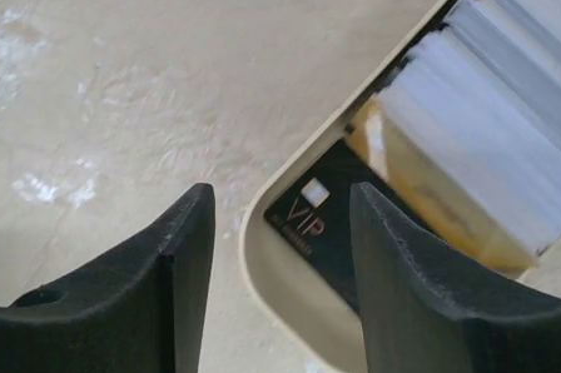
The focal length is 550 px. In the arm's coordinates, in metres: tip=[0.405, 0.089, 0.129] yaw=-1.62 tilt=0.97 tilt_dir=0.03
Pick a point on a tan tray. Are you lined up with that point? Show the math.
Tan tray: pixel (297, 297)
Where the gripper would land if lowered vertically: (310, 185)
Error right in the image ~ -0.007 m
Error up in the image ~ -0.054 m
Image right, in the arm's axes = (cos(yaw), sin(yaw)) = (cos(-1.62), sin(-1.62)) = (-0.049, -0.999)
Image up, in the arm's axes = (-sin(yaw), cos(yaw)) = (0.999, -0.049)
Move = error right * image right + error up * image up = -0.007 * (-0.049, -0.999) + (-0.054) * (0.999, -0.049) = (-0.054, 0.010) m
Goal = tip + move = (0.405, 0.089) + (-0.054, 0.010) = (0.351, 0.099) m
Length of the move = sqrt((-0.054)**2 + 0.010**2) = 0.055 m
Lined up (within 0.02 m)? 0.055 >= 0.02, so no
